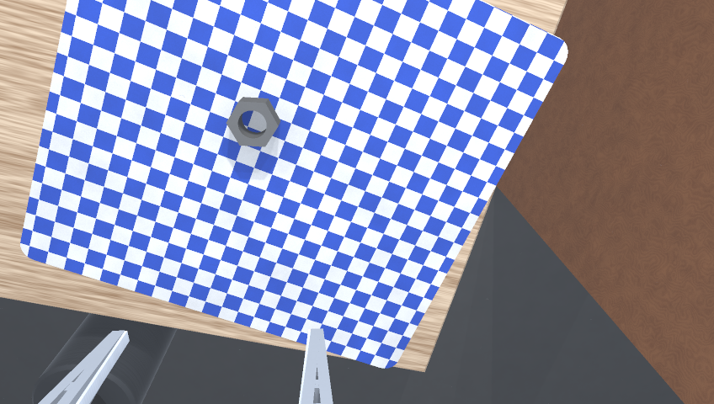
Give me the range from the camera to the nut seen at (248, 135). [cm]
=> 36.1cm
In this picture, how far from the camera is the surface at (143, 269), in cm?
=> 41.2cm
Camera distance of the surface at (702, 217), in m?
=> 0.578m
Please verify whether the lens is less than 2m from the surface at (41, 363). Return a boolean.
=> true
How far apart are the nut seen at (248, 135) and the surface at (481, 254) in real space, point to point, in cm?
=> 101.7cm
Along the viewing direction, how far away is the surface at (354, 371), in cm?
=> 140.6cm
